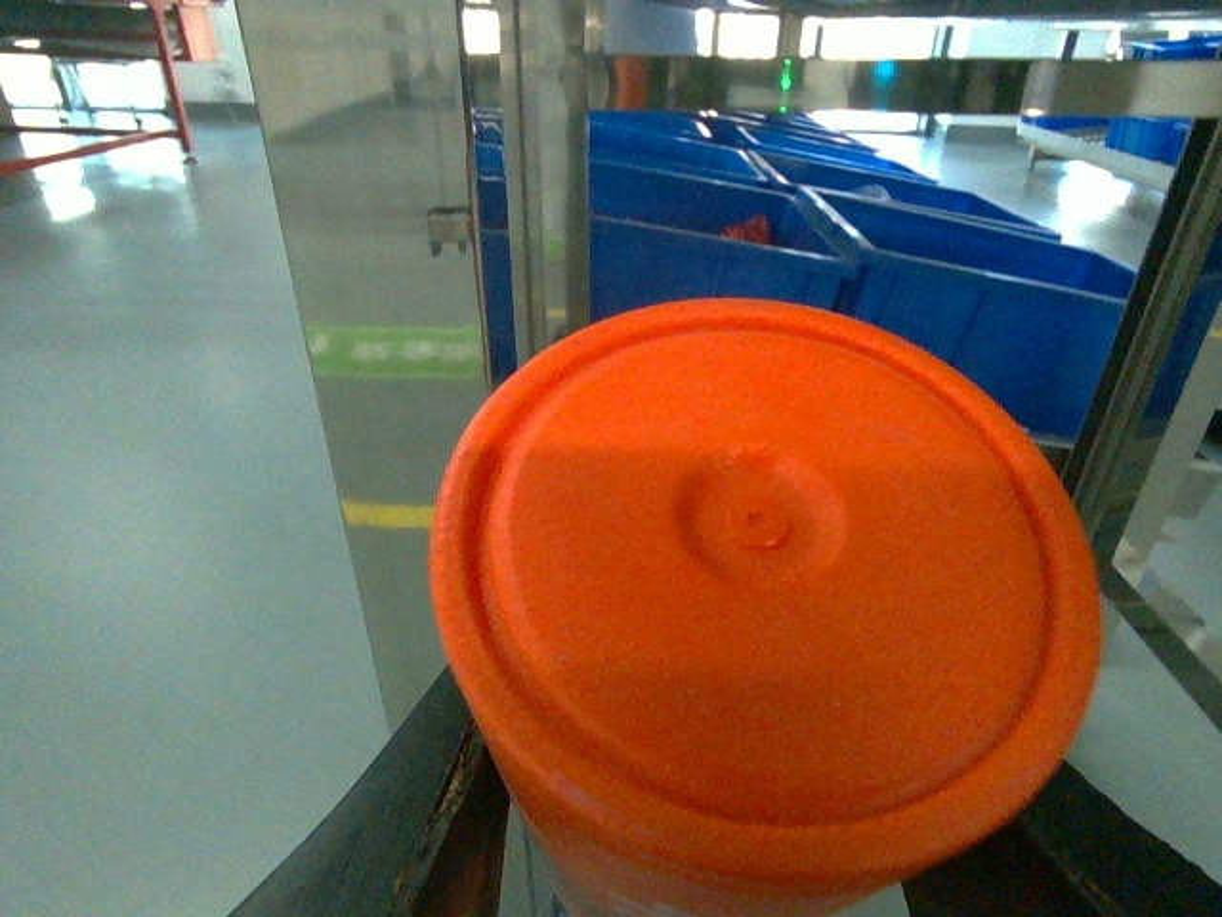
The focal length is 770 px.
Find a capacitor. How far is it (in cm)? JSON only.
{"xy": [764, 595], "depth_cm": 6.2}
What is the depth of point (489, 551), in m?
0.062
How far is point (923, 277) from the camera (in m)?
0.801
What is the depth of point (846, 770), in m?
0.059
